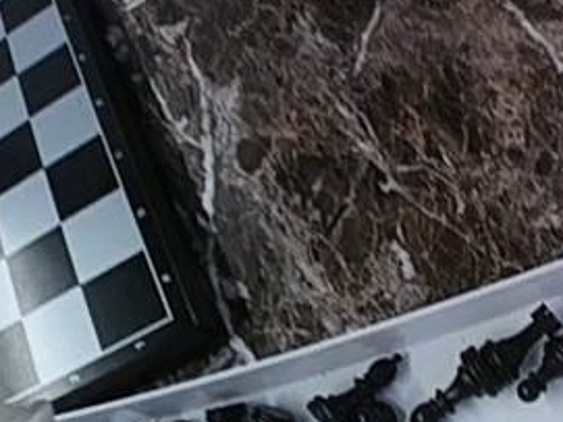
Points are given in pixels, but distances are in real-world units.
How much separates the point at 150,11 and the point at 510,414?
255 mm

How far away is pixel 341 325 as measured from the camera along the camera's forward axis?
0.265 m

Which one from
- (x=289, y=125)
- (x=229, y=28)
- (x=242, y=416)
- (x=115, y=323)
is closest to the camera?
(x=242, y=416)

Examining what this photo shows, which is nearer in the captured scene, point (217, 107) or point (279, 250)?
point (279, 250)

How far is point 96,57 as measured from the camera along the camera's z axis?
32.9 centimetres

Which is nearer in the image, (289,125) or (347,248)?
(347,248)

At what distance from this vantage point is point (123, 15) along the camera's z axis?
1.169ft

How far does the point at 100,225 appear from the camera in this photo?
292 millimetres

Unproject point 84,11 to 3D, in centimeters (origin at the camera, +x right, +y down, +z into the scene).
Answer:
(-9.8, -10.2, 34.3)

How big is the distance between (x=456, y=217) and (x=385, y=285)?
38mm

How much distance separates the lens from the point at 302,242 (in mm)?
281

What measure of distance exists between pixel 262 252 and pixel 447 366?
0.087 metres

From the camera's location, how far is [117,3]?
362 millimetres

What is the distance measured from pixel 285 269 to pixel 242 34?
11.8 centimetres

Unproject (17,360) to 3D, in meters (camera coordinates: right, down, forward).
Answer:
(-0.110, 0.063, 0.280)

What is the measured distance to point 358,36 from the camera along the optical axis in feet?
1.013

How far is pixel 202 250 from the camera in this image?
0.963 ft

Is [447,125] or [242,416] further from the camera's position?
[447,125]

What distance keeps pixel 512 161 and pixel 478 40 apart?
5.7 cm

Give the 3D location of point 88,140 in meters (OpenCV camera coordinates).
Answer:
(-0.086, -0.032, 0.311)

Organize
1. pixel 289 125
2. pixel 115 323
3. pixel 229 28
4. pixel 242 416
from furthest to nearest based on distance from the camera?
1. pixel 229 28
2. pixel 289 125
3. pixel 115 323
4. pixel 242 416

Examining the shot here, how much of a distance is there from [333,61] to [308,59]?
0.46 inches

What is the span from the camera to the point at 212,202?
0.300 metres
